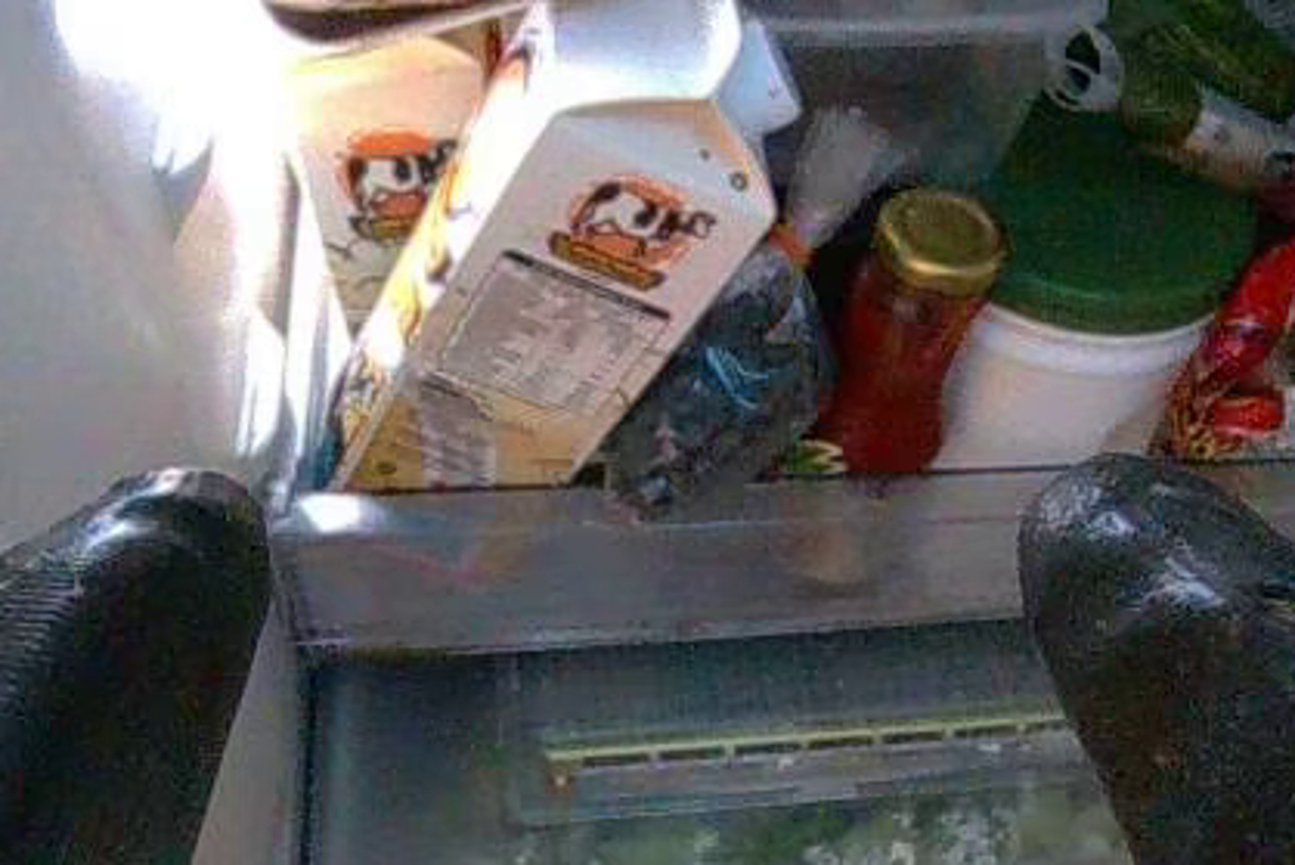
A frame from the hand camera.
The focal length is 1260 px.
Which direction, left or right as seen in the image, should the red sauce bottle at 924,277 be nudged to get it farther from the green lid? left
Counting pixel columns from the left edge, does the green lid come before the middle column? no
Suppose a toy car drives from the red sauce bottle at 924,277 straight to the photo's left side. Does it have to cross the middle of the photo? yes
